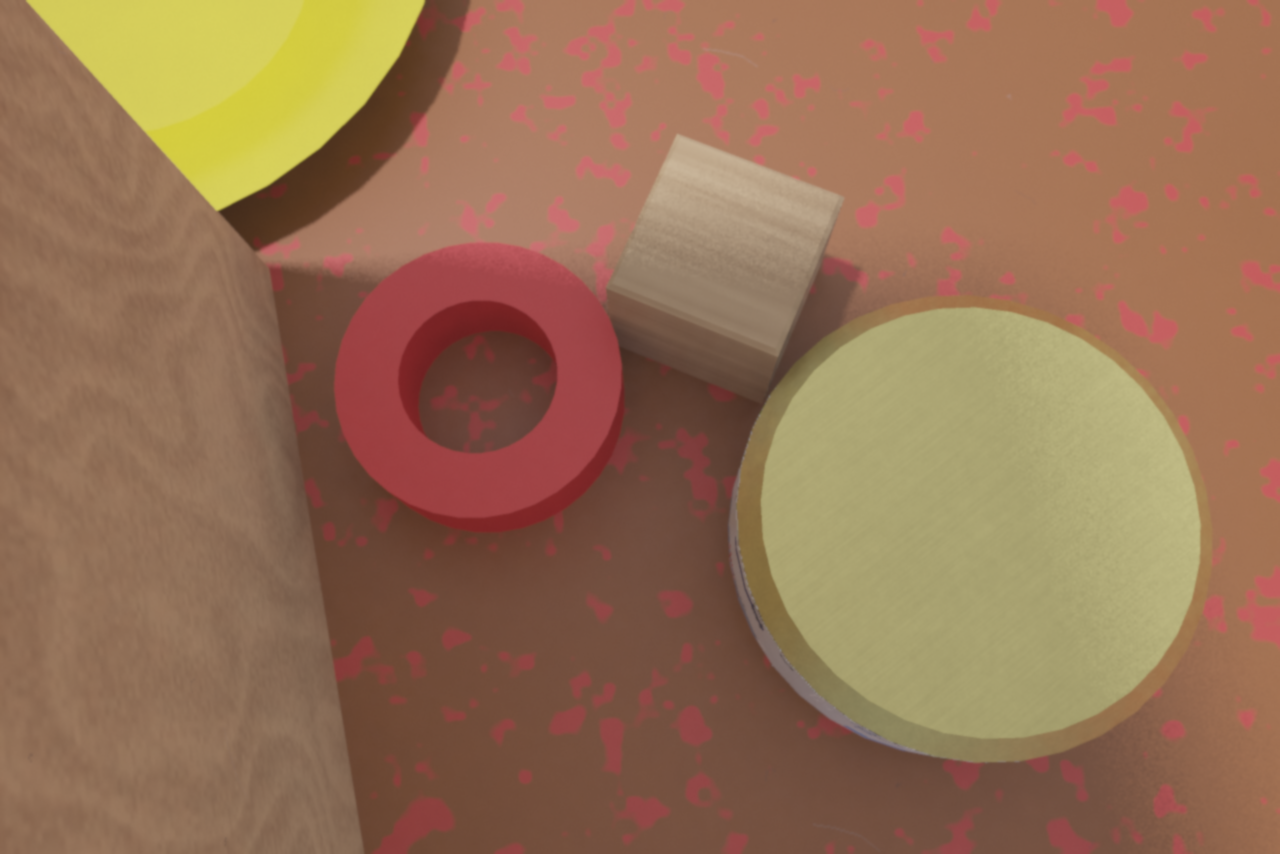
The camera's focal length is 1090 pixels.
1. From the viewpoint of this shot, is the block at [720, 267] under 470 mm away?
Yes.
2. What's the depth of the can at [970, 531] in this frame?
About 191 mm.
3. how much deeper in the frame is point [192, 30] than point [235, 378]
About 52 mm.
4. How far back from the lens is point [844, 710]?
About 188 mm.
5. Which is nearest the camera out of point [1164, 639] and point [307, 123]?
Point [1164, 639].
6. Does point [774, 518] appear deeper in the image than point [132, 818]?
Yes.
